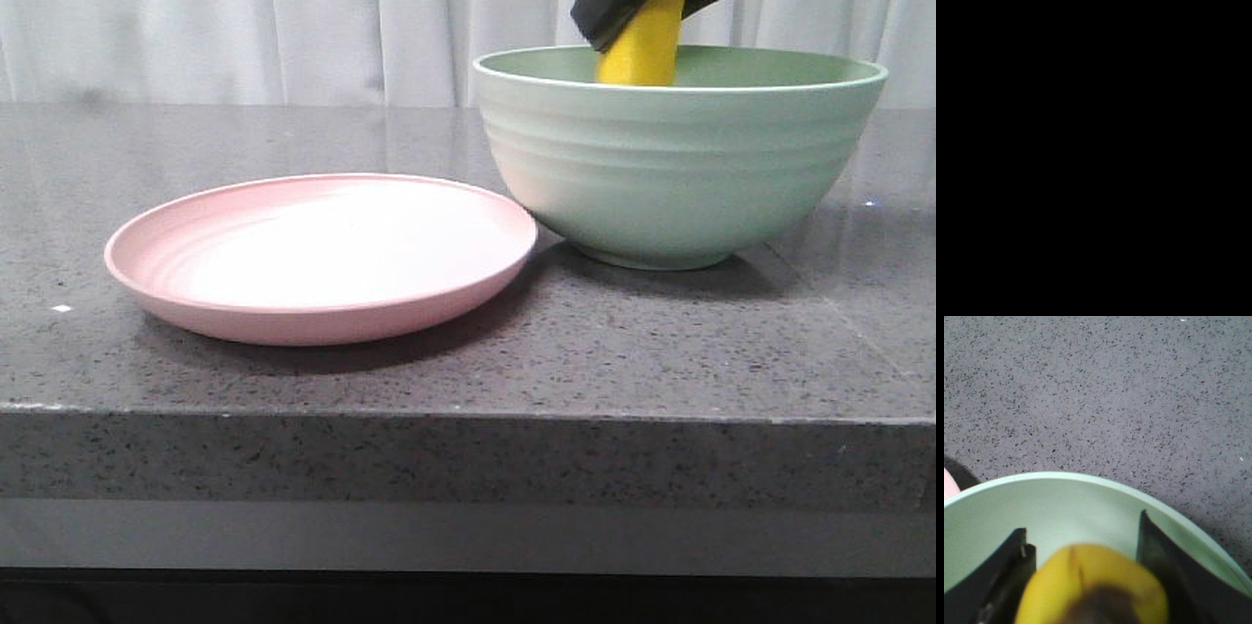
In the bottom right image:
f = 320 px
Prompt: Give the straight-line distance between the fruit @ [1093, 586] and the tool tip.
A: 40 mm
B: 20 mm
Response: A

